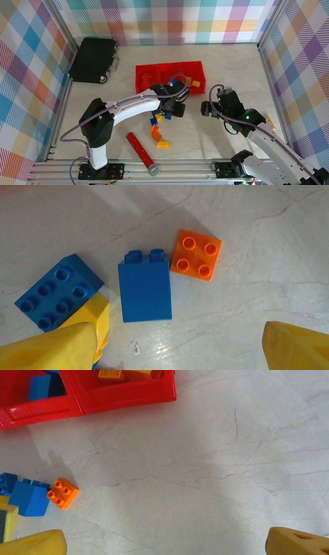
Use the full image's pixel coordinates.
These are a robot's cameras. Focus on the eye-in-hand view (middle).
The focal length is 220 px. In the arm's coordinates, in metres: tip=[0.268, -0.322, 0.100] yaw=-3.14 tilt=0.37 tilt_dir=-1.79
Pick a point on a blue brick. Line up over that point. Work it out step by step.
Blue brick: at (144, 289)
Where the gripper would land: (171, 298)
Gap right in the picture ~ -0.017 m
Gap up in the picture ~ 0.006 m
Picture right, in the arm's axes = (cos(yaw), sin(yaw)) = (cos(-3.14), sin(-3.14)) = (-1.000, -0.002)
Picture up, in the arm's axes = (-sin(yaw), cos(yaw)) = (0.002, -1.000)
Move = gap right * picture right + gap up * picture up = -0.017 * (-1.000, -0.002) + 0.006 * (0.002, -1.000) = (0.017, -0.006) m
Target = tip + move = (0.268, -0.322) + (0.017, -0.006) = (0.285, -0.328) m
Distance to move = sqrt(0.017**2 + (-0.006)**2) = 0.018 m
Lined up to begin with (within 0.02 m)? 0.018 < 0.02, so yes
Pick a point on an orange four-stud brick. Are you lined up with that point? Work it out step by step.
Orange four-stud brick: at (195, 255)
Where the gripper would land: (171, 298)
Gap right in the picture ~ 0.019 m
Gap up in the picture ~ 0.025 m
Picture right, in the arm's axes = (cos(yaw), sin(yaw)) = (cos(-3.14), sin(-3.14)) = (-1.000, -0.002)
Picture up, in the arm's axes = (-sin(yaw), cos(yaw)) = (0.002, -1.000)
Move = gap right * picture right + gap up * picture up = 0.019 * (-1.000, -0.002) + 0.025 * (0.002, -1.000) = (-0.019, -0.025) m
Target = tip + move = (0.268, -0.322) + (-0.019, -0.025) = (0.249, -0.347) m
Distance to move = sqrt((-0.019)**2 + (-0.025)**2) = 0.031 m
Lined up (within 0.02 m)? 0.031 >= 0.02, so no
